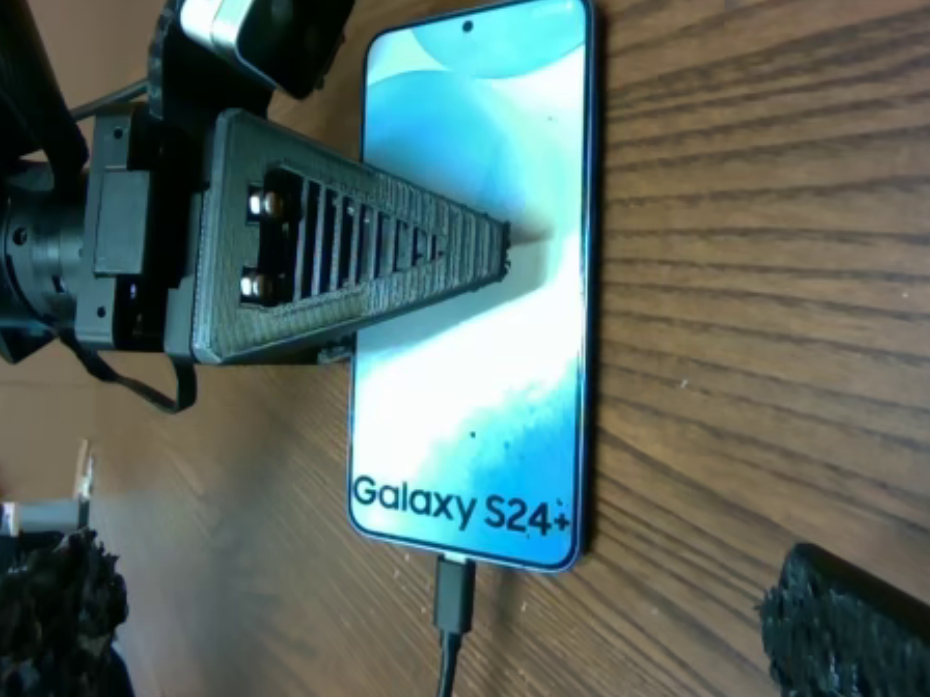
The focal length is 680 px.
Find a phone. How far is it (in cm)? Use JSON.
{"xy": [480, 90], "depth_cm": 19.9}
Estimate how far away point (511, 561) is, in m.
0.186
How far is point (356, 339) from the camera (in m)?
0.223
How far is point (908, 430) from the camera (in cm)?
12.1
